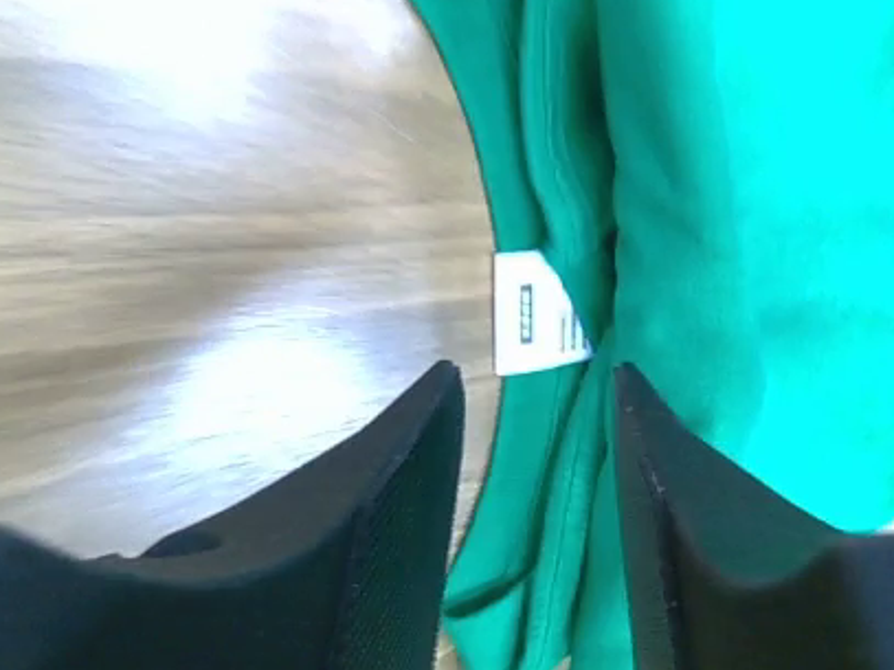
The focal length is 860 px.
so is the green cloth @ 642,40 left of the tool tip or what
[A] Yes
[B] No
[B] No
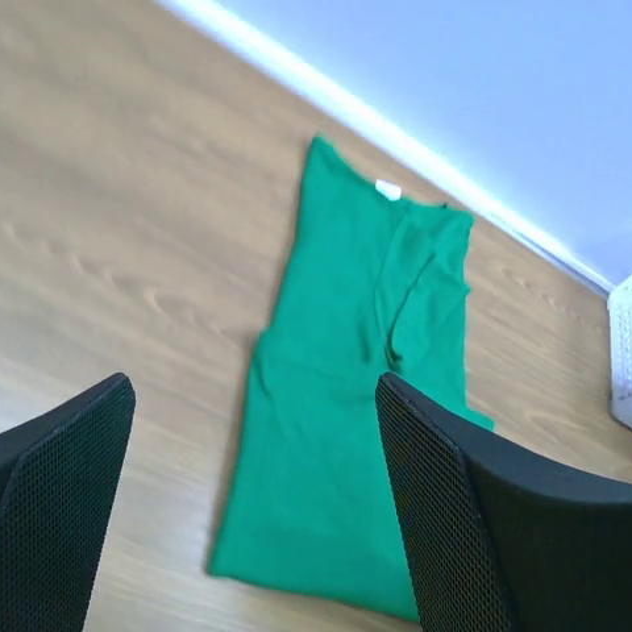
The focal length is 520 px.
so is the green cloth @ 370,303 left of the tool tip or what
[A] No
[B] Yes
[A] No
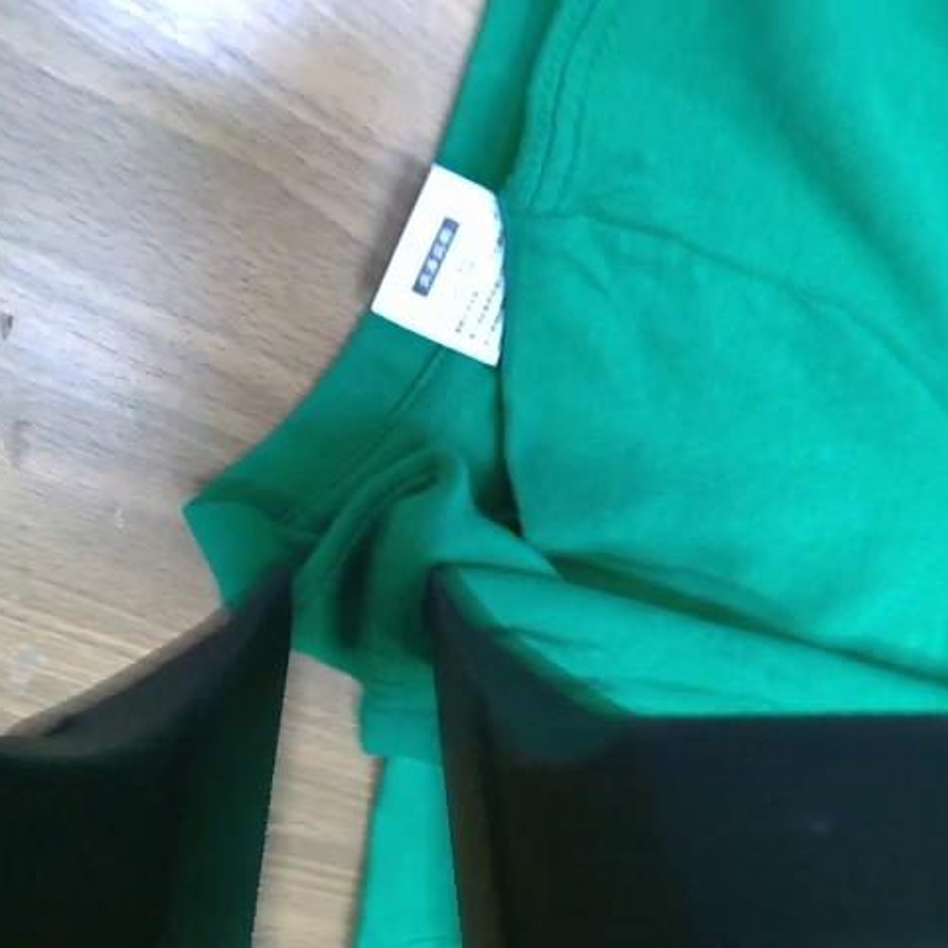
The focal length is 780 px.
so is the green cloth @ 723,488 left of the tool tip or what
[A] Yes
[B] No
[B] No
